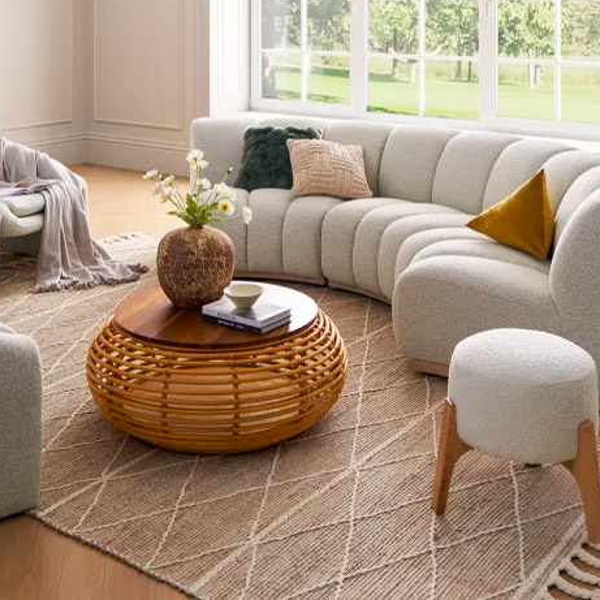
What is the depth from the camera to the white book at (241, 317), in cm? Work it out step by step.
Edges: (202, 307), (290, 317)
True span parallel to the image plane ≈ 30.4 cm
Apparent span = √((290 − 202)² + (317 − 307)²) = 89 px
Focal length ≈ 1050 px
Distance from the camera = focal length × true span / apparent span = 1050 × 30.4 / 89 = 358.7 cm
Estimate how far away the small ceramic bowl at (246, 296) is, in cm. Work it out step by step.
Edges: (223, 292), (263, 292)
True span parallel to the image plane ≈ 13.8 cm
Apparent span = 263 − 223 = 40 px
Distance from the camera = focal length × true span / apparent span = 1050 × 13.8 / 40 = 362.2 cm
